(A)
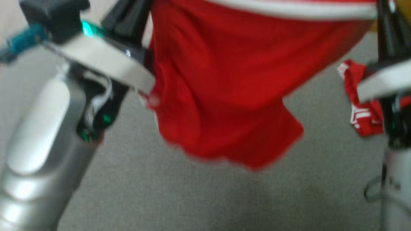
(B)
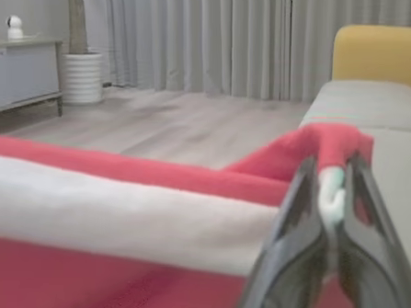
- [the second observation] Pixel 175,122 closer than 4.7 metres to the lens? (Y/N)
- Y
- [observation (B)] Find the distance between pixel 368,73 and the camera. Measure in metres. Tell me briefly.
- Looking through the camera, pixel 368,73 is about 2.69 metres away.
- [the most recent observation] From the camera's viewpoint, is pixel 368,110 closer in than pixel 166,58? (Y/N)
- Y
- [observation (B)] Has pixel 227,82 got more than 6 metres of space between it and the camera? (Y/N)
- N
